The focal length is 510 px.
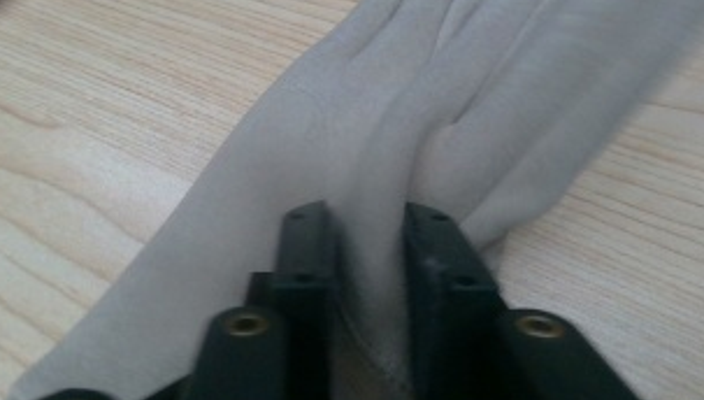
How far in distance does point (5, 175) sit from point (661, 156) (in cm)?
17.2

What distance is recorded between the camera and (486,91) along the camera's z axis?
133mm

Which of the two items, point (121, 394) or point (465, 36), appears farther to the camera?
point (465, 36)

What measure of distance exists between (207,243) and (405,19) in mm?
97

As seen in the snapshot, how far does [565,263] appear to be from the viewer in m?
0.12

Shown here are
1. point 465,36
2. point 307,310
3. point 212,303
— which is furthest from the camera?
point 465,36

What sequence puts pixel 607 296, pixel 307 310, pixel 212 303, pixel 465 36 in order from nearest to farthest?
pixel 307 310
pixel 212 303
pixel 607 296
pixel 465 36

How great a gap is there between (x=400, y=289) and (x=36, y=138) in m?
0.10

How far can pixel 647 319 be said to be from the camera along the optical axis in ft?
0.38

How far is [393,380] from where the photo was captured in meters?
0.09

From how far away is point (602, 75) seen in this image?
13.8 centimetres

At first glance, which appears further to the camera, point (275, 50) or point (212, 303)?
point (275, 50)

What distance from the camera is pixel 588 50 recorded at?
0.14 m

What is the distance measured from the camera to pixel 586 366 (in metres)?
0.06

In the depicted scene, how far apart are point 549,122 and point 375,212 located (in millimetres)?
53

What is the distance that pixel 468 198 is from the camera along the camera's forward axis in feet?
0.38

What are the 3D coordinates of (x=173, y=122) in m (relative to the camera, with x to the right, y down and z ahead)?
(-0.049, -0.021, 0.136)

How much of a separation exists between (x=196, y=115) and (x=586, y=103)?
0.10 metres

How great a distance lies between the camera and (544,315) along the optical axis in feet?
0.25

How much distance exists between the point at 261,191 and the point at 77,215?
0.159 feet

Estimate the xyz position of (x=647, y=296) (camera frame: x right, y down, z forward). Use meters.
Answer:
(0.067, 0.022, 0.119)

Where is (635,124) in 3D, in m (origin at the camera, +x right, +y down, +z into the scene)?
(0.073, -0.019, 0.138)

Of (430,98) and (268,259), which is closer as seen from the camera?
(268,259)
